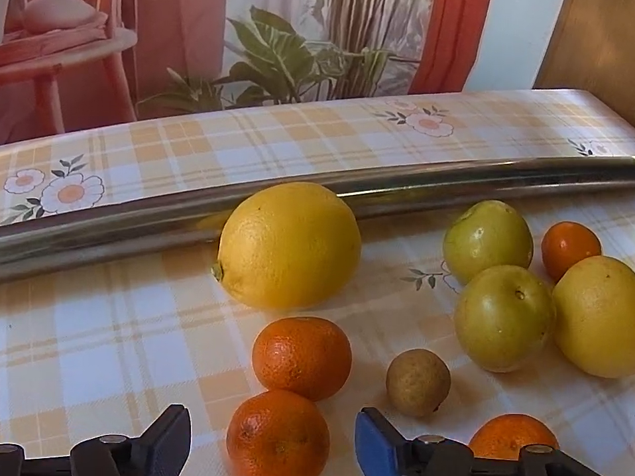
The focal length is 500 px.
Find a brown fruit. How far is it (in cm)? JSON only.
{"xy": [417, 376], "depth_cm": 18.6}
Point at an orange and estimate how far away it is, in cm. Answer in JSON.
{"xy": [277, 432], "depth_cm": 15.9}
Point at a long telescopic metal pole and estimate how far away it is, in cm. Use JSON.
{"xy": [144, 226], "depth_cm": 22.6}
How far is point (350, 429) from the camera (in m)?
0.192
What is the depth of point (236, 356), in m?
0.210
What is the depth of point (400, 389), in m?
0.188
